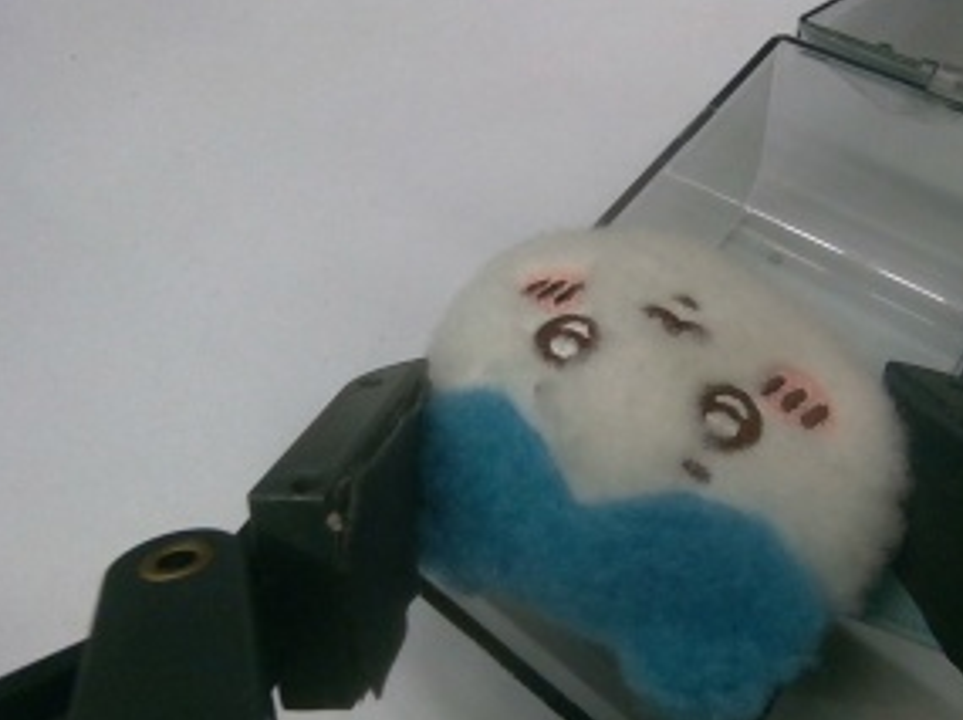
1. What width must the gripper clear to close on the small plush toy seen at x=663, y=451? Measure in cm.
Probably around 5 centimeters.
